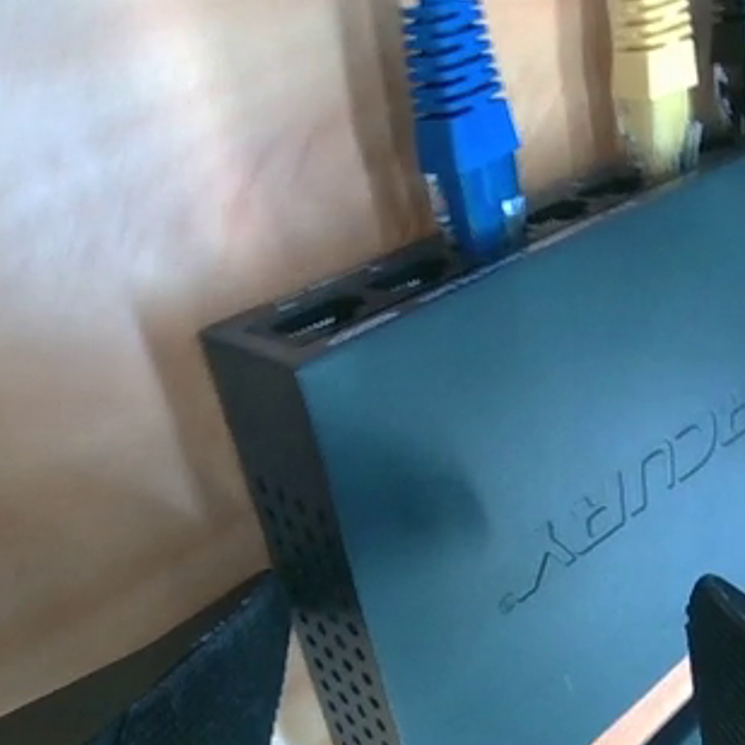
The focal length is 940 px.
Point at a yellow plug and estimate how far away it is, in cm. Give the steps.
Position in the image: (652, 15)
Edges: (613, 33), (690, 33)
Span in pixels = 690 − 613 = 77 px
Real span ≈ 1.3 cm
Depth = focal length × real span / span in pixels = 940 × 1.3 / 77 = 15.9 cm
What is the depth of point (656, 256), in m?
0.155
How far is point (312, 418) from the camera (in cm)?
11.6
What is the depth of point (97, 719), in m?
0.089
